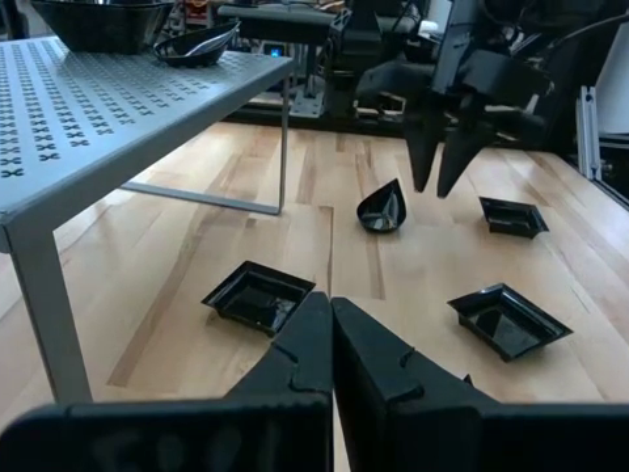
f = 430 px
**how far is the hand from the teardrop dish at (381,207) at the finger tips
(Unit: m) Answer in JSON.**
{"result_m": 0.365}

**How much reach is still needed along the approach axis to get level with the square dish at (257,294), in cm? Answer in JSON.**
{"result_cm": 19.7}

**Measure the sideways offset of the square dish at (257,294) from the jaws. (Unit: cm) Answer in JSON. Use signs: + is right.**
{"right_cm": -4.0}

